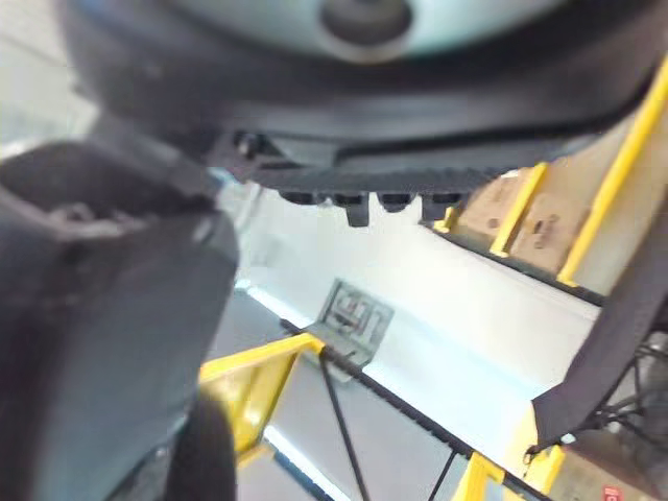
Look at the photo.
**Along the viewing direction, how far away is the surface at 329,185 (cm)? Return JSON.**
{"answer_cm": 7.4}

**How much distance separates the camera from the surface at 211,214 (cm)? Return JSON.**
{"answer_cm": 6.2}

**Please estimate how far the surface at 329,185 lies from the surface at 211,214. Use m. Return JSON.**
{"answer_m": 0.027}

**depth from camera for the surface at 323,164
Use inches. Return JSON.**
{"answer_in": 2.5}

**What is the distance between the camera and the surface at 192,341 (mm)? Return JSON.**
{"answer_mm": 62}

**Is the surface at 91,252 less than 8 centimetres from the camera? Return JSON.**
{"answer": true}

